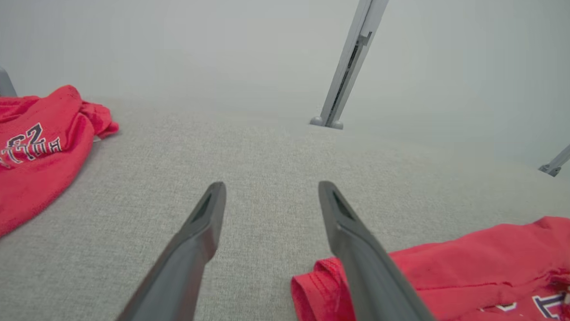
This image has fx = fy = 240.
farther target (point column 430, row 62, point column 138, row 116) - point column 430, row 62
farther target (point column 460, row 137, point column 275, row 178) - point column 460, row 137
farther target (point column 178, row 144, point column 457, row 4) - point column 457, row 4
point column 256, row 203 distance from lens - 9.4 inches
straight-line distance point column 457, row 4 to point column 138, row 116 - 31.4 inches
